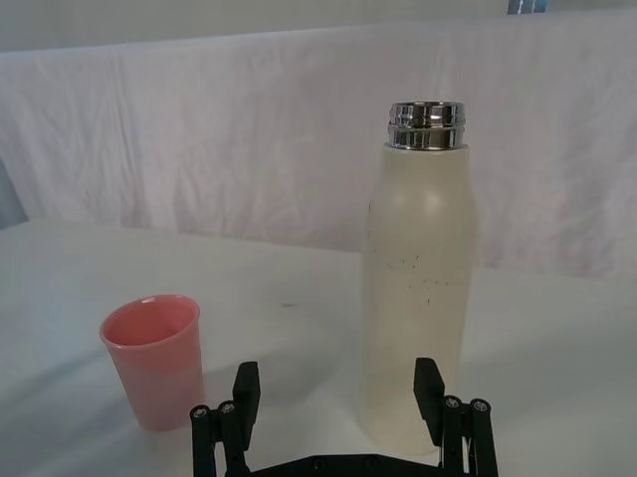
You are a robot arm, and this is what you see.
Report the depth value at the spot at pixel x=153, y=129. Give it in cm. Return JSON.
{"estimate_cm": 68.9}
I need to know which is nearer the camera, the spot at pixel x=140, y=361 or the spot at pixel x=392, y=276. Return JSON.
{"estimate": "spot at pixel x=392, y=276"}
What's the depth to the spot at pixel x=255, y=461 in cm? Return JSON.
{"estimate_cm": 26.7}
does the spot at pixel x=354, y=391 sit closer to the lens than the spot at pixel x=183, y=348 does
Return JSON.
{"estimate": false}
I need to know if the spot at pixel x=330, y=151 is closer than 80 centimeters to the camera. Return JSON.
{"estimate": true}
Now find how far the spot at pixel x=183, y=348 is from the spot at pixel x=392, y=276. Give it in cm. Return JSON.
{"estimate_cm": 15.9}
